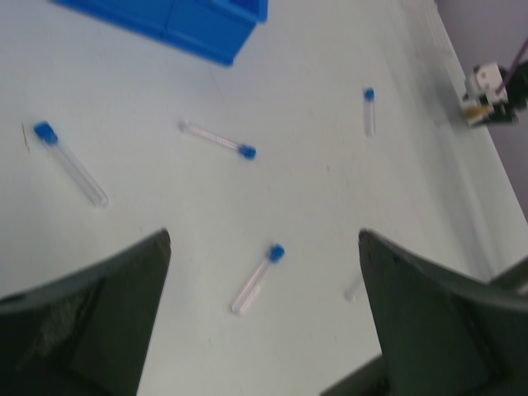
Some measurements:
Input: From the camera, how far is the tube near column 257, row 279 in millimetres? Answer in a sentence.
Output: In camera coordinates, the tube near column 257, row 279 has a depth of 346 mm.
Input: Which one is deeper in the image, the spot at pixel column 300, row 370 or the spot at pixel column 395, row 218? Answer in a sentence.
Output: When the spot at pixel column 395, row 218 and the spot at pixel column 300, row 370 are compared by camera distance, the farther is the spot at pixel column 395, row 218.
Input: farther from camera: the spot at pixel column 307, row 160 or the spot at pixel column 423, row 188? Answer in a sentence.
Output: Checking the spot at pixel column 307, row 160 against the spot at pixel column 423, row 188, the farther from the camera turns out to be the spot at pixel column 423, row 188.
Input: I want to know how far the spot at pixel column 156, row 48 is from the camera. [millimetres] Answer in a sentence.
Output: In this image, the depth of the spot at pixel column 156, row 48 is roughly 363 mm.
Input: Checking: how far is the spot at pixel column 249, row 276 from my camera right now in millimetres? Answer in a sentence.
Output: The spot at pixel column 249, row 276 lies at roughly 342 mm from the camera.
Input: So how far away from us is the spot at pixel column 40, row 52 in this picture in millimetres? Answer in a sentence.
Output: Measured from the camera, the spot at pixel column 40, row 52 is 300 mm away.
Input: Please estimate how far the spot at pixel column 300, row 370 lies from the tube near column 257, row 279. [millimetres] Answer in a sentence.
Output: The direct distance between the spot at pixel column 300, row 370 and the tube near column 257, row 279 works out to 107 mm.
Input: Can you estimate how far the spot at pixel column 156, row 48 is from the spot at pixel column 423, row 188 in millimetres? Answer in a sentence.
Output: Taking depth into account, the spot at pixel column 423, row 188 and the spot at pixel column 156, row 48 are 454 mm apart.
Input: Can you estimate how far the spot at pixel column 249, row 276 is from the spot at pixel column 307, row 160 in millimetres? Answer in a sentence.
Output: Measured point to point, the spot at pixel column 307, row 160 and the spot at pixel column 249, row 276 are 176 mm apart.
